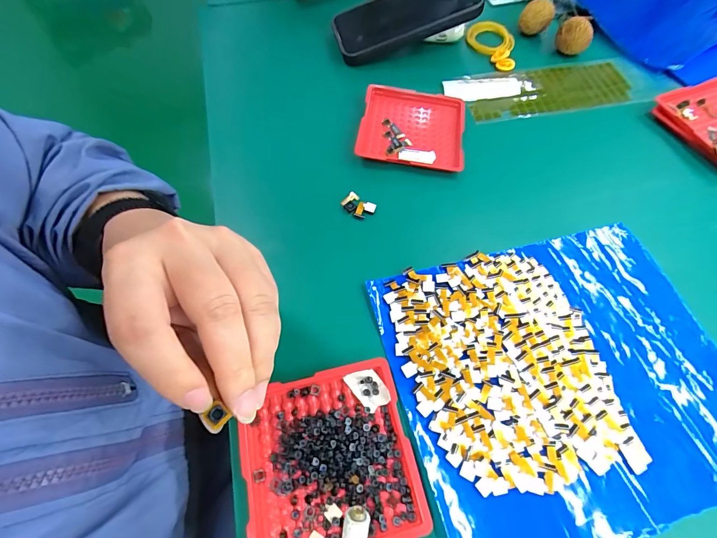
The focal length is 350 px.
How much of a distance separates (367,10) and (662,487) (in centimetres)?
49.7

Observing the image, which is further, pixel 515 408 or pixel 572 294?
pixel 572 294

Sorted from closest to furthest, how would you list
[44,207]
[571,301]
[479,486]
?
[479,486]
[44,207]
[571,301]

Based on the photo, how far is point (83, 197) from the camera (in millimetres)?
240

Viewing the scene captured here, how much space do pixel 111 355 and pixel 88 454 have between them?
5.3 cm

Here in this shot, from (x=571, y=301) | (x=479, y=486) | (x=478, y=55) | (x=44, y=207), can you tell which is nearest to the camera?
(x=479, y=486)

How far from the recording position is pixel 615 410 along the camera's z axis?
0.23 m

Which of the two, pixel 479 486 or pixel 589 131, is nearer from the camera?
pixel 479 486

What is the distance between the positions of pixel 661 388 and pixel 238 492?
28.7 cm

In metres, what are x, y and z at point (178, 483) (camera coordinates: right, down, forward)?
(-0.118, 0.140, 0.230)

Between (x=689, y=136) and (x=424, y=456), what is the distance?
0.40 m

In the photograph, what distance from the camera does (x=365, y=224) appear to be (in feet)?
0.98

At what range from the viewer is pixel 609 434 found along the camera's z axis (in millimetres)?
225

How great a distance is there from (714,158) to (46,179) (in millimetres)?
556

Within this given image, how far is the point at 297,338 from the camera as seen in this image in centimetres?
25.3

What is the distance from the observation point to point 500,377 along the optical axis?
24.0 cm

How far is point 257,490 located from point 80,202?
22.1 centimetres

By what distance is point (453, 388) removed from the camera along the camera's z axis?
0.24m

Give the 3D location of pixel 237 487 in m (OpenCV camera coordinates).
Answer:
(-0.070, 0.128, 0.206)

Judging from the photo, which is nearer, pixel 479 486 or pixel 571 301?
pixel 479 486

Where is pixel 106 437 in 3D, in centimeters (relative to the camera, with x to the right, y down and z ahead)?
(-12.9, 8.6, 18.0)

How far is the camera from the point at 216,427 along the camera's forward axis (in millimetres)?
138

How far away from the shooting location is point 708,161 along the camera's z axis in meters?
0.34
